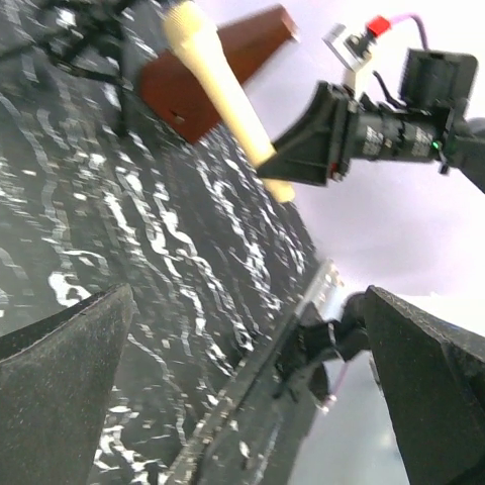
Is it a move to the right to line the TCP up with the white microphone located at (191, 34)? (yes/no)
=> no
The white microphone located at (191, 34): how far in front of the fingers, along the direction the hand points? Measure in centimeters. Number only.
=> 32.0
